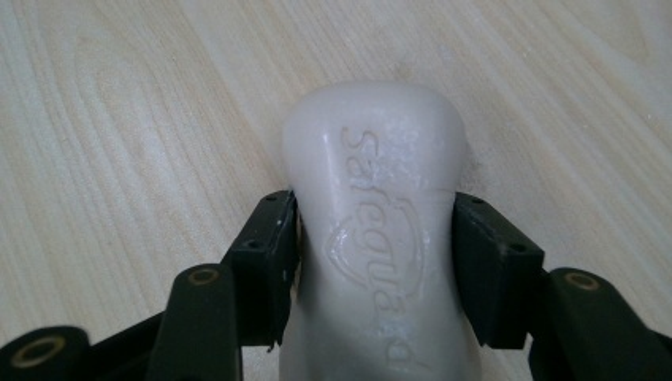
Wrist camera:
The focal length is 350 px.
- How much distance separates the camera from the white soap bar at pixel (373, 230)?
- 77 millimetres from the camera.
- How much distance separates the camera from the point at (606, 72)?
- 122 millimetres from the camera.
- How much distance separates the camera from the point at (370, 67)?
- 122 millimetres from the camera.
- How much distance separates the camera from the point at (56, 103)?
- 120 millimetres from the camera.
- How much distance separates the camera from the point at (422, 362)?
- 71 millimetres from the camera.
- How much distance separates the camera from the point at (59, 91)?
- 120 millimetres from the camera.
